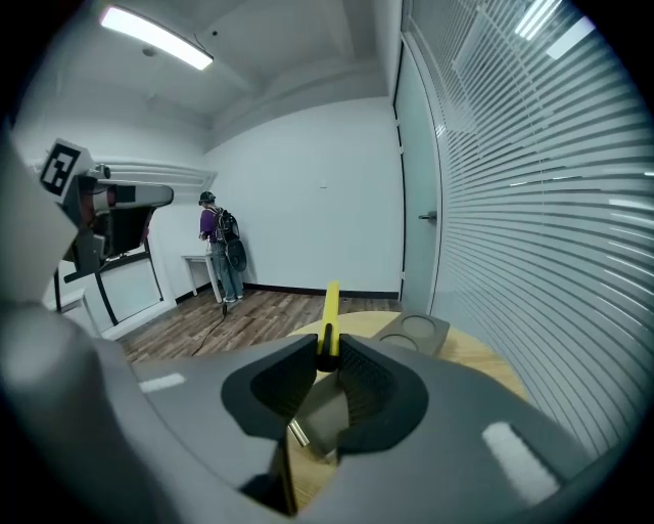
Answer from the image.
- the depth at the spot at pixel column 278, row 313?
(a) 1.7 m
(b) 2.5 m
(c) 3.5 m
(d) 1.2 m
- a
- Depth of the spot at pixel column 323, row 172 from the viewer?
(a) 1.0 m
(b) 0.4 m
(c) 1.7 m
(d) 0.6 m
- c
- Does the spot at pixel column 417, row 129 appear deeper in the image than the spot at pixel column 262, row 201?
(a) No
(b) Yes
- a
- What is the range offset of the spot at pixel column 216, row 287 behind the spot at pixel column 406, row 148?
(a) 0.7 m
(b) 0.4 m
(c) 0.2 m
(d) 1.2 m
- a
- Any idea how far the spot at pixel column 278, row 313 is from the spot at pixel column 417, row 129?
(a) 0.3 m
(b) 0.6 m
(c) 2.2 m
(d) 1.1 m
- c
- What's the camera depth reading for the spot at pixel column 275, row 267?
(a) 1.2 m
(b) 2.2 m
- b
